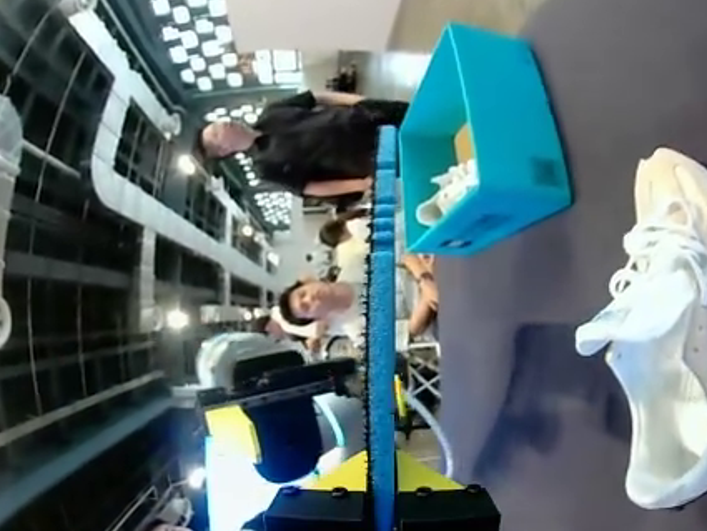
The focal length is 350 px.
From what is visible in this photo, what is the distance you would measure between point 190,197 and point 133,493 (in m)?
6.260

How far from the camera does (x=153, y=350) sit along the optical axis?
605.6 centimetres

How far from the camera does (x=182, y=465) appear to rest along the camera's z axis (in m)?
5.905

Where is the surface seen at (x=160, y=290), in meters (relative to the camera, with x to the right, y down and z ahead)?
(-3.943, 0.359, 6.379)

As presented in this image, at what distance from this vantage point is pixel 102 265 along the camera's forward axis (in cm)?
481.1

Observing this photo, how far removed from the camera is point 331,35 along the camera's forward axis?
5.104 metres

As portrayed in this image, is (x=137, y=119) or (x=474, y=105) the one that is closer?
(x=474, y=105)

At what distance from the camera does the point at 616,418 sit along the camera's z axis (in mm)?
283

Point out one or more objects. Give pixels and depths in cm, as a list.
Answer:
- insole (661,415): 16.8 cm
- shoe (686,333): 13.8 cm

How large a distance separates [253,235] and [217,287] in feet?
4.819

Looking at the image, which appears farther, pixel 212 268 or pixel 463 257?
pixel 212 268

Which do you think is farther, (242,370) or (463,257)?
(463,257)

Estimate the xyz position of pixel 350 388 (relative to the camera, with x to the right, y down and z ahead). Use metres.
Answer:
(-0.004, 0.100, 0.275)

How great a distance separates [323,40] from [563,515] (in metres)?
6.608

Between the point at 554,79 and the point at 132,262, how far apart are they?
22.244 feet

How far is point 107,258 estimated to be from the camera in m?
4.940

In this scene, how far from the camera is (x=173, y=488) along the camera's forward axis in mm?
5394

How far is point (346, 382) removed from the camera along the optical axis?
275mm
